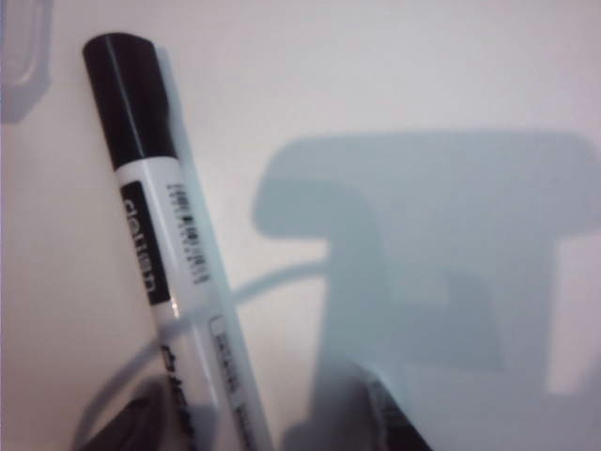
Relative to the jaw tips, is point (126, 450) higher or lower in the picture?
Point (126, 450) is lower in the picture.

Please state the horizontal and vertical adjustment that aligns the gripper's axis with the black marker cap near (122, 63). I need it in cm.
Move the gripper 3.4 cm to the left and 6.2 cm up.

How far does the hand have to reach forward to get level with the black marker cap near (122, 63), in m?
About 0.040 m along the axis.

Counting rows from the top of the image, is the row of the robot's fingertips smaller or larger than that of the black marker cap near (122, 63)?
The row number is larger for the robot's fingertips.

